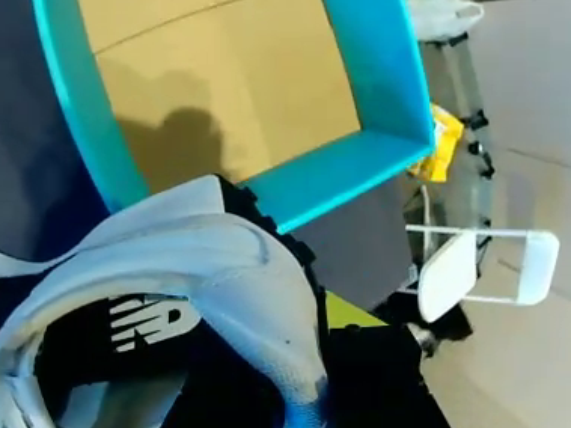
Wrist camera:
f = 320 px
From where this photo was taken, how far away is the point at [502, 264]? 178.5 cm
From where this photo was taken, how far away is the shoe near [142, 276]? 8.8 cm
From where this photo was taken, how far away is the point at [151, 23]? 27.9 cm
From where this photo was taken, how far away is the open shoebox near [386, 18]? 25.8 cm
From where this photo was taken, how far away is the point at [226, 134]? 35.7 cm
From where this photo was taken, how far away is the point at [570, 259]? 123.0 cm
